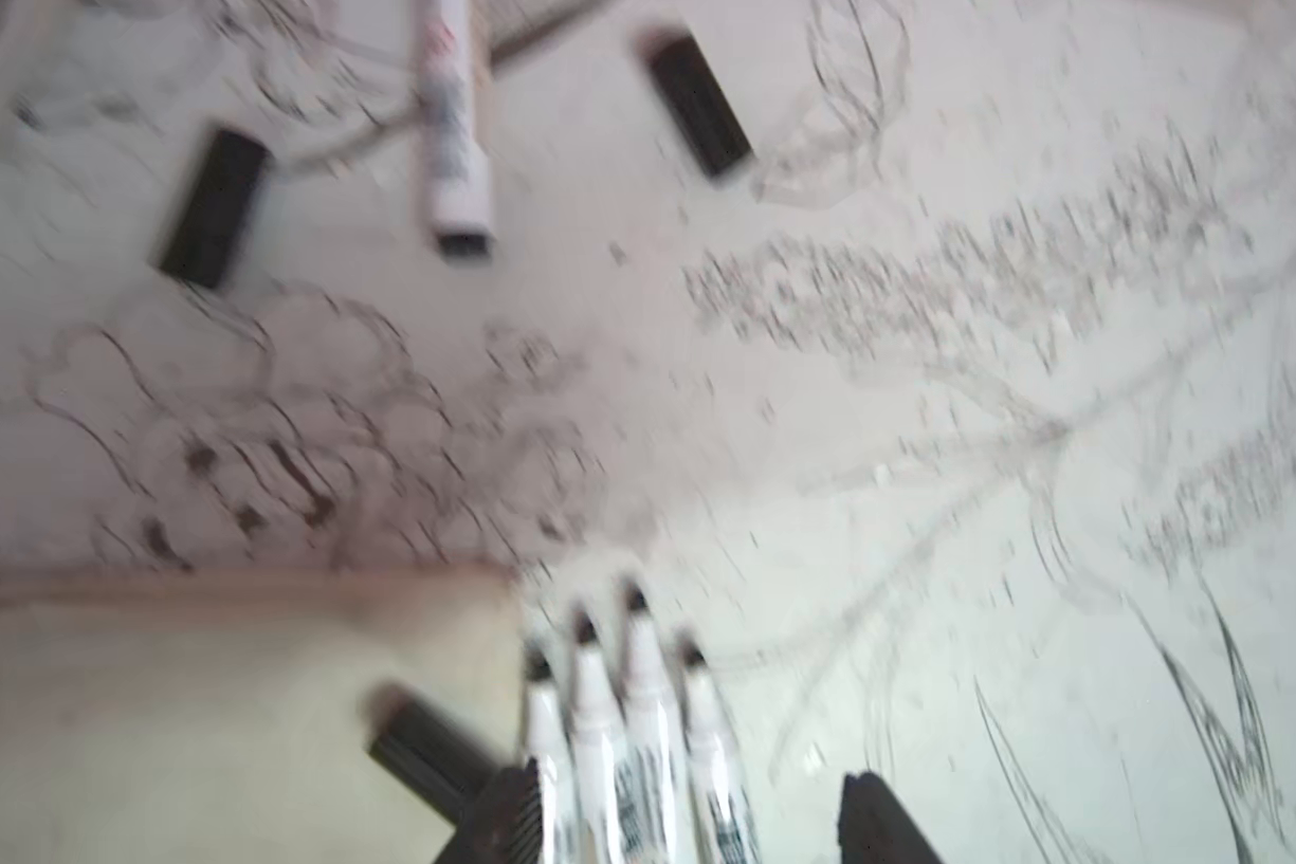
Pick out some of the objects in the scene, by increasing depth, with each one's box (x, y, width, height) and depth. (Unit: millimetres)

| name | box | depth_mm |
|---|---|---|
| black marker cap | [157, 127, 113, 163] | 159 |
| black marker cap | [368, 695, 131, 130] | 166 |
| black marker cap | [645, 31, 106, 148] | 179 |

